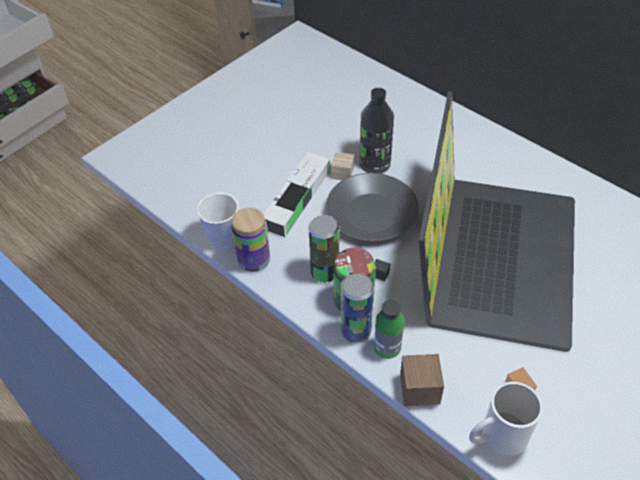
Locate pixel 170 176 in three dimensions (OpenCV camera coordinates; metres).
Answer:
(-0.310, -0.132, 1.531)

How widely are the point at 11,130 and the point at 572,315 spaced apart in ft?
6.535

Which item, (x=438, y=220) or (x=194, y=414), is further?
(x=194, y=414)

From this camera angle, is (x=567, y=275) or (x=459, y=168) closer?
(x=567, y=275)

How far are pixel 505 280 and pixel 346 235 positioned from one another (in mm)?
308

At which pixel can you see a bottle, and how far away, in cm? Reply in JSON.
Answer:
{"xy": [389, 330], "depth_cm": 117.7}

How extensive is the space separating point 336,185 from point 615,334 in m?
0.582

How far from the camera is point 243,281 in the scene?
135.2cm

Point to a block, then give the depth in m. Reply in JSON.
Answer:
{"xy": [382, 269], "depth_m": 1.326}

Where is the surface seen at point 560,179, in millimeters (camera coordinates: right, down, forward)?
(489, -123, 1501)

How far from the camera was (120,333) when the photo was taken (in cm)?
214.8

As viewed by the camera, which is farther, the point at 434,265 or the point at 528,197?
the point at 528,197

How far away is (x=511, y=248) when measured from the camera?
54.04 inches

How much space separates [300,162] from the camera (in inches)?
58.93

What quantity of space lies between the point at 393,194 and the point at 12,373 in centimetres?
81.5

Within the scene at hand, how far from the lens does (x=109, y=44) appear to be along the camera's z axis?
3.063 meters

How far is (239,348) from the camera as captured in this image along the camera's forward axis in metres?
2.106

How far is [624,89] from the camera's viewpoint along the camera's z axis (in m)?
1.342

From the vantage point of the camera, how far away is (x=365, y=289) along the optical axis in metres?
1.169
